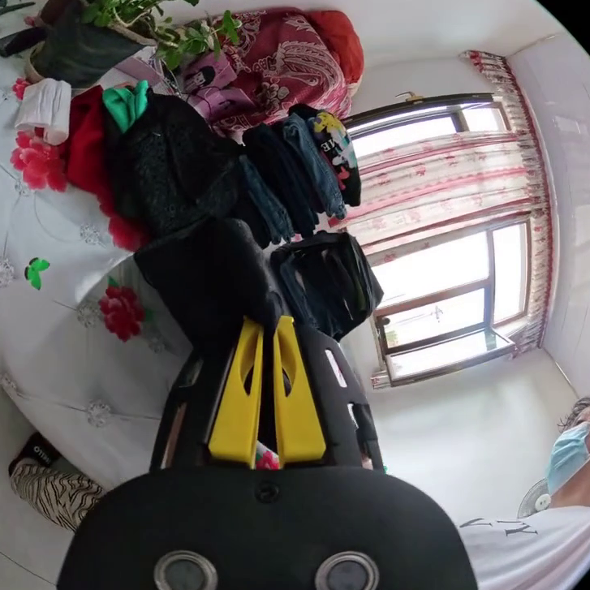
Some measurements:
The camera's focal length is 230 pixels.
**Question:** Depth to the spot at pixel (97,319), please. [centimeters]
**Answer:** 25.5 cm

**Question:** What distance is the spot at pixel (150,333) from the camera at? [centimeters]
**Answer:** 35.1 cm

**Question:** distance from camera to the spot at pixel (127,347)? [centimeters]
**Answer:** 29.3 cm

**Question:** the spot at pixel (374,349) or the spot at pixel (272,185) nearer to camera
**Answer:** the spot at pixel (272,185)

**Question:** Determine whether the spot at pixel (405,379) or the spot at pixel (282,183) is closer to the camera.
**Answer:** the spot at pixel (282,183)

